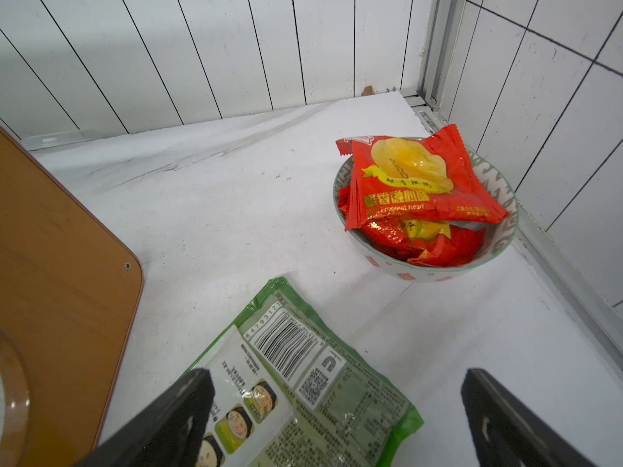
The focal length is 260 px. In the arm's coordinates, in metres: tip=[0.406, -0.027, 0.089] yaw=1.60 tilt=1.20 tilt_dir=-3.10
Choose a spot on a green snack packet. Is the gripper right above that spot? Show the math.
Green snack packet: pixel (309, 372)
Where the gripper would land: (344, 416)
Gap right in the image ≈ -0.020 m
Gap up in the image ≈ 0.020 m
Image right, in the arm's axes = (cos(yaw), sin(yaw)) = (cos(1.60), sin(1.60)) = (-0.029, 1.000)
Image up, in the arm's axes = (-sin(yaw), cos(yaw)) = (-1.000, -0.029)
Move = gap right · image right + gap up · image up = -0.020 · (-0.029, 1.000) + 0.020 · (-1.000, -0.029) = (-0.019, -0.021) m
New position = tip + move = (0.406, -0.027) + (-0.019, -0.021) = (0.387, -0.048) m
Distance to move = √((-0.019)² + (-0.021)²) = 0.028 m
Lined up (within 0.02 m)? 0.028 ≥ 0.02, so no
